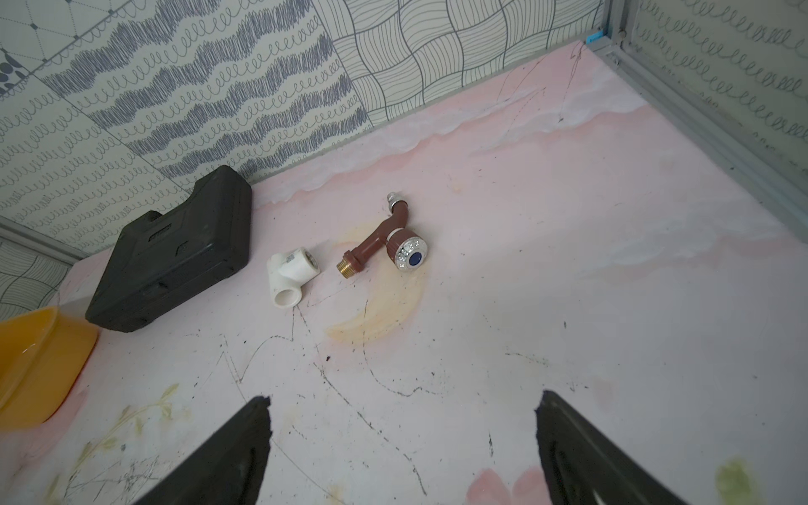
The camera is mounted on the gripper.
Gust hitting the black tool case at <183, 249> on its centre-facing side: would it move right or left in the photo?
Left
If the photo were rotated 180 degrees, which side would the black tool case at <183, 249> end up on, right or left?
Right
